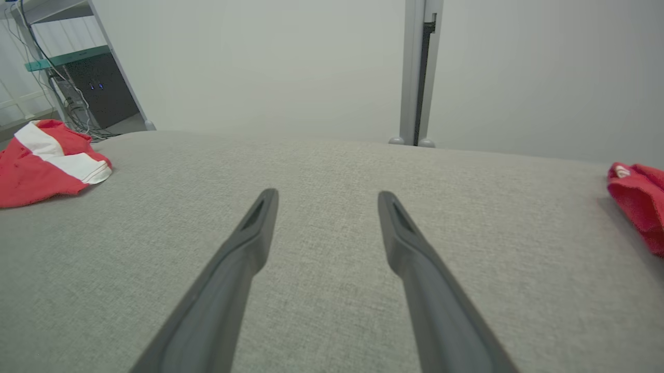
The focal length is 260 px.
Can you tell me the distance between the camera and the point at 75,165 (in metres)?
0.329

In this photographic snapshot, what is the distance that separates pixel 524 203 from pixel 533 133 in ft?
1.278

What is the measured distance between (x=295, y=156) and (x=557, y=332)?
28.6cm

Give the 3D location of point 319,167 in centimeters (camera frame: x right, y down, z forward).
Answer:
(-1.3, -1.9, 29.9)

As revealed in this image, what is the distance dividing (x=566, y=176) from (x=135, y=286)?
0.396 metres

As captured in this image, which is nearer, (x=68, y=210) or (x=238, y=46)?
(x=68, y=210)

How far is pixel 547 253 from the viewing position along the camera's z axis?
0.170 m

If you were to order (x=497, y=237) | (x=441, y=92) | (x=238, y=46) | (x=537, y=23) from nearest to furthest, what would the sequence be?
1. (x=497, y=237)
2. (x=537, y=23)
3. (x=441, y=92)
4. (x=238, y=46)

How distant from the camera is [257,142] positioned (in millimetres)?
396

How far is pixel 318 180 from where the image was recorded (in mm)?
273

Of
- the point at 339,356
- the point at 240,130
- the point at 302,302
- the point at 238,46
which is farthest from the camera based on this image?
the point at 240,130

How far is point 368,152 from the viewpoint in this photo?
0.331m

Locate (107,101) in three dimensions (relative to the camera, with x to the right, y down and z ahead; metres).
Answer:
(-1.537, -0.562, 1.692)

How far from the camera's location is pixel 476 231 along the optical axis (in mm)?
191

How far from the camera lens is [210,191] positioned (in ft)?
0.893

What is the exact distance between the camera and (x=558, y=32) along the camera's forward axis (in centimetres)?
40.0

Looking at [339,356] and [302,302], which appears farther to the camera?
[302,302]

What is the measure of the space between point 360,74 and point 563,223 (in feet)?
1.576

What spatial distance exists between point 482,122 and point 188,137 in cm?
58.0

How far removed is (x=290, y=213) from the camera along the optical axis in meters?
0.229

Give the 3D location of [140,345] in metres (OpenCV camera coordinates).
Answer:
(-0.115, 0.099, 0.147)

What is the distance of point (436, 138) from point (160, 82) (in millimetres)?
888

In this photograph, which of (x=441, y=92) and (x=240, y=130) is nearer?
(x=441, y=92)
